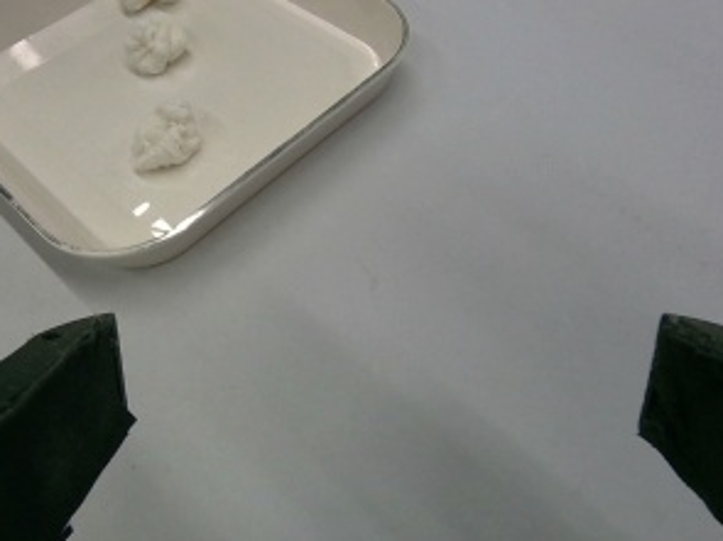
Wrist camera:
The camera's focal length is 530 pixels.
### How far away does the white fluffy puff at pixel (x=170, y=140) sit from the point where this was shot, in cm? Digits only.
17.8

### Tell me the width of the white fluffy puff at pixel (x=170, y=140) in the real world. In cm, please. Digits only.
2.2

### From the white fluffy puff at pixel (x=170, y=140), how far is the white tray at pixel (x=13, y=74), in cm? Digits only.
9.2

